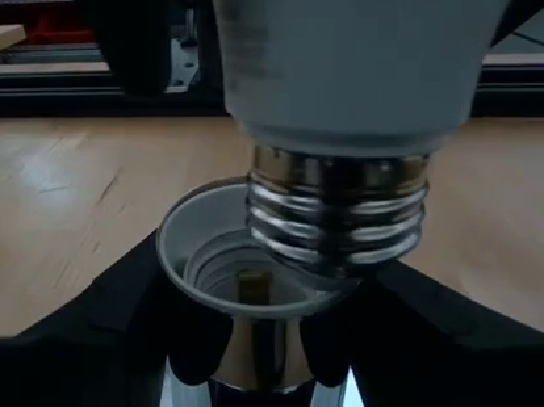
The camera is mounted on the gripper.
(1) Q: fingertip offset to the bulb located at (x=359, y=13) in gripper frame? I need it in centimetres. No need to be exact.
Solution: 1 cm to the right, 6 cm up and 5 cm back to get there.
